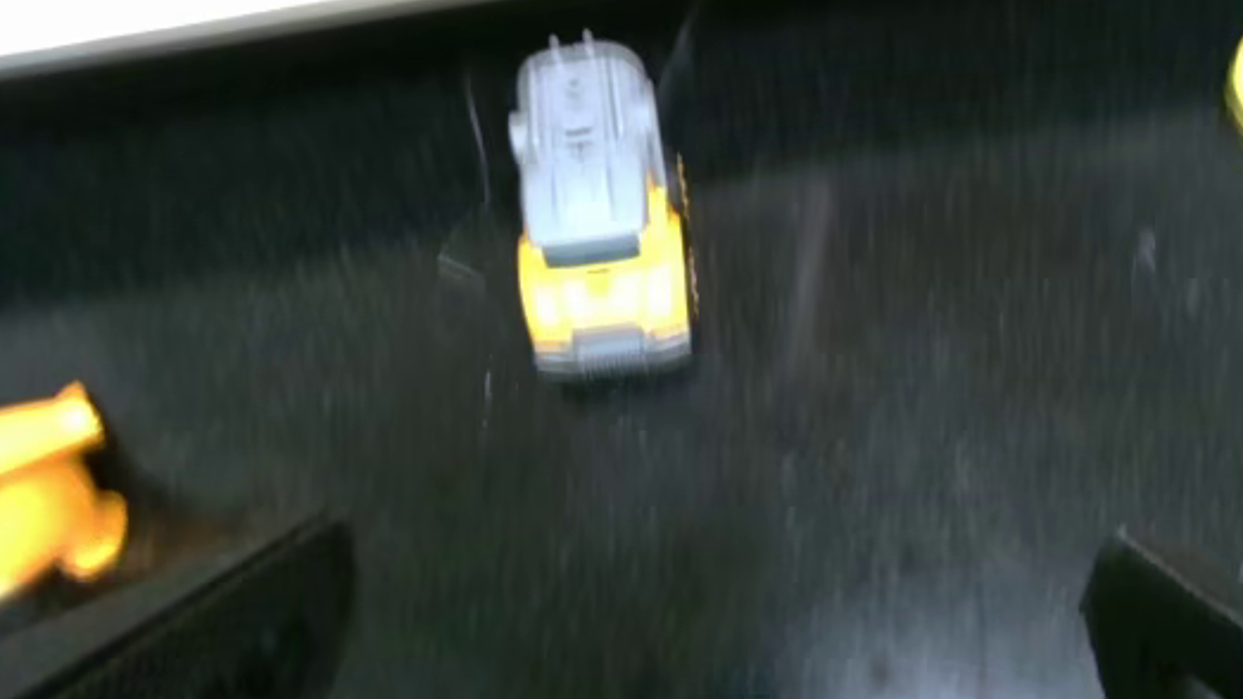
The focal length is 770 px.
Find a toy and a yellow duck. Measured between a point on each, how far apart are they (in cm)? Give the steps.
Toy: at (600, 191), depth ≈ 24.4 cm
Yellow duck: at (29, 519), depth ≈ 24.1 cm
Difference across the image ≈ 20.8 cm
Depth difference = 24.4 - 24.1 = 0.3 cm
Straight-line distance = √(difference across the image² + depth difference²) = √(20.8² + 0.3²) = 20.8 cm
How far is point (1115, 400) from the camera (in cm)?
27.1
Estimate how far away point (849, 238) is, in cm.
30.9
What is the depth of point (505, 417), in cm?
28.7
